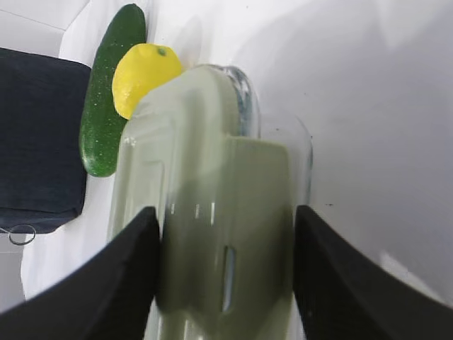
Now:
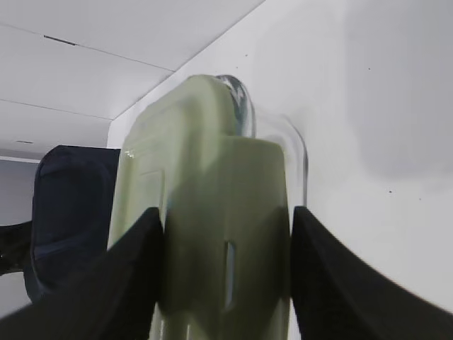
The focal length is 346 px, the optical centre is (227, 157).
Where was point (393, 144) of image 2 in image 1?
[297, 55]
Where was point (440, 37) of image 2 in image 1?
out of view
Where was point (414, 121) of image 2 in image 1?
[328, 19]
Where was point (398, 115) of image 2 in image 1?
[312, 10]
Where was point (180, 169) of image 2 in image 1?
moved
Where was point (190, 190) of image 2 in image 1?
moved
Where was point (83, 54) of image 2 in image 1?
out of view
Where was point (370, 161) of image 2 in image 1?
[268, 79]
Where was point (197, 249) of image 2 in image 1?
moved
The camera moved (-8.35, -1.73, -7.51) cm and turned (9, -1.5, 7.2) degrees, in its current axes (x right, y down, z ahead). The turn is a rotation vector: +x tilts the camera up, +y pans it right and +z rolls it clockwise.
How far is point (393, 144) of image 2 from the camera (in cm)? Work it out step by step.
Same point in image 1: (297, 55)
Lens distortion: small
With the camera's turn undone = (297, 55) rotated by (-9, 1.5, -7.2) degrees = (294, 103)
Shift in x = 294 - 393 = -99 px
Pixels from centre = 294 - 227 = 67 px
Depth = (focal length * move right - pixels from centre * move ahead) / shift = (346 * (-8.35) - 67 * (-7.51)) / (-99) = (-2889.1 - (-503.17)) / (-99) = -2385.93 / (-99) = 24.1 cm
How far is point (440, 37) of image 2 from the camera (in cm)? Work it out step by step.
Same point in image 1: out of view, so can't triangulate
Depth by eye ~ 22.8 cm
